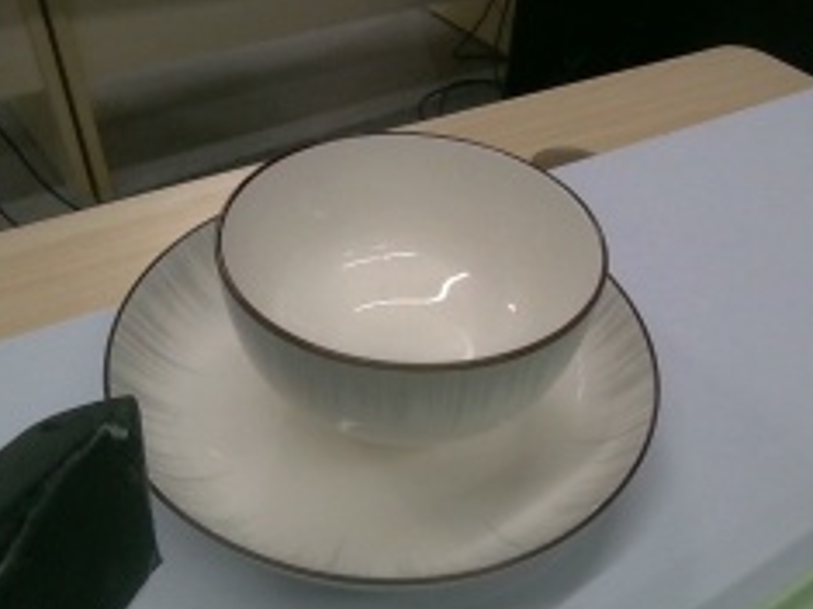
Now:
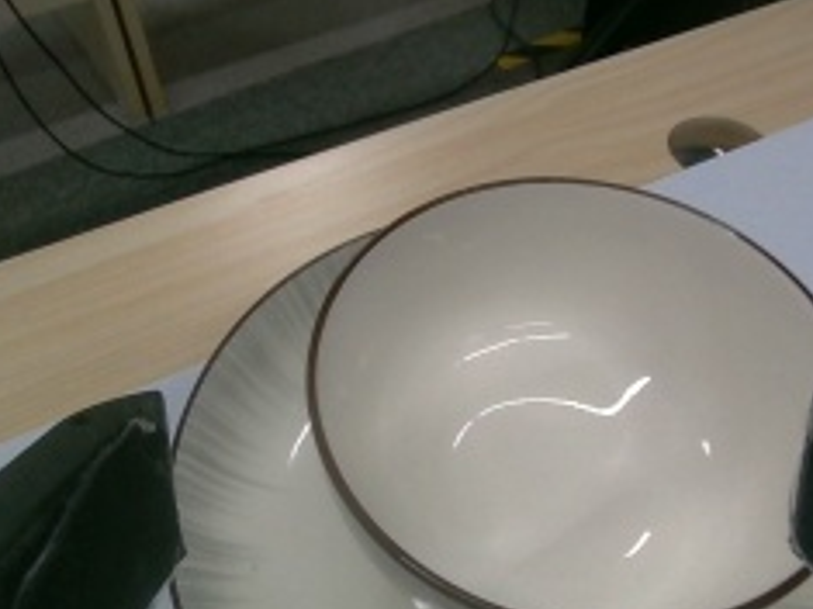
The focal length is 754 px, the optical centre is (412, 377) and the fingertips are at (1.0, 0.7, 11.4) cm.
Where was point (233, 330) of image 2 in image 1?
[163, 253]
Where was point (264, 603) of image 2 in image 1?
[188, 441]
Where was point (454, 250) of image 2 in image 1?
[327, 178]
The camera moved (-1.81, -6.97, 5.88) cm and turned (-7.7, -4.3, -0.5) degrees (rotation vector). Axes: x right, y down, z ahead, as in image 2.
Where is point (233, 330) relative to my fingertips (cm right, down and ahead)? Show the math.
Same point in image 1: (163, 253)
Lens distortion: small
Corrected for the turn = (163, 253) rotated by (7.7, 4.3, 0.5) degrees = (219, 148)
Disparity in y = 148 - 330 = -182 px
Pixels from centre = 148 - 377 = -229 px
Depth = (focal length · move down - pixels from centre · move ahead) / disparity = (754 · (-6.97) - (-229) · 5.88) / (-182) = (-5255.38 - (-1346.52)) / (-182) = -3908.86 / (-182) = 21.5 cm
Right of the camera = (x - centre x) · depth / focal length = (233 - 412) · 21.5 / 754 = -5.1 cm
Down from the camera = (y - centre y) · depth / focal length = (330 - 377) · 21.5 / 754 = -1.3 cm
Offset = (right, down, depth) - fingertips = (-5.1, -1.3, 21.5) - (1.0, 0.7, 11.4) = (-6.1, -2.0, 10.1) cm
If I closed now, would that point be between the fingertips? no
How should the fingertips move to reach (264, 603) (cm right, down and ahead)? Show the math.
Same point in image 1: (188, 441)
Lens distortion: small
Corrected for the turn = (188, 441) rotated by (7.7, 4.3, 0.5) degrees = (249, 338)
Disparity in y = 338 - 603 = -265 px
Pixels from centre = 338 - 377 = -39 px
Depth = (focal length · move down - pixels from centre · move ahead) / disparity = (754 · (-6.97) - (-39) · 5.88) / (-265) = (-5255.38 - (-229.32)) / (-265) = -5026.06 / (-265) = 19.0 cm
Right of the camera = (x - centre x) · depth / focal length = (264 - 412) · 19.0 / 754 = -3.7 cm
Down from the camera = (y - centre y) · depth / focal length = (603 - 377) · 19.0 / 754 = 5.7 cm
Offset = (right, down, depth) - fingertips = (-3.7, 5.7, 19.0) - (1.0, 0.7, 11.4) = (-4.7, 5.0, 7.6) cm
If I closed now, would that point be between the fingertips? no
